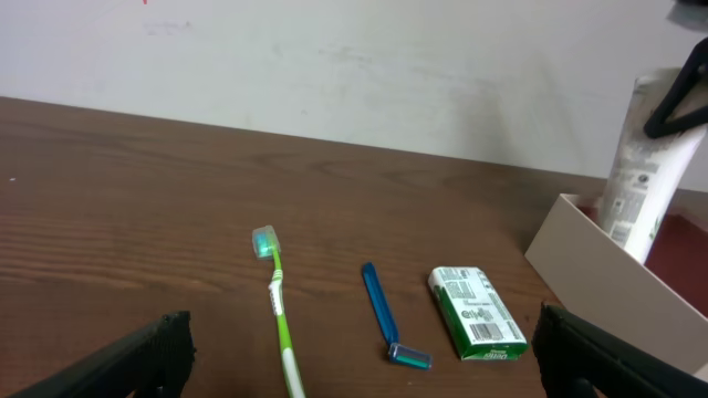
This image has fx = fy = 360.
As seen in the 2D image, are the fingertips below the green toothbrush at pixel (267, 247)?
Yes.

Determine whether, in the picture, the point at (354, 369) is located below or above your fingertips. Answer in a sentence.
In the picture, the point at (354, 369) is below the fingertips.

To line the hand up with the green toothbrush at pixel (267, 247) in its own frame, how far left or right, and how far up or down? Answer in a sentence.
You'd move 86 millimetres left and 120 millimetres down.

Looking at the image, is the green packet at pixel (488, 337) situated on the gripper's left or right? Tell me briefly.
Should be right.

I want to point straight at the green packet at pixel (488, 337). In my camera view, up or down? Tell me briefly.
Direction: down.

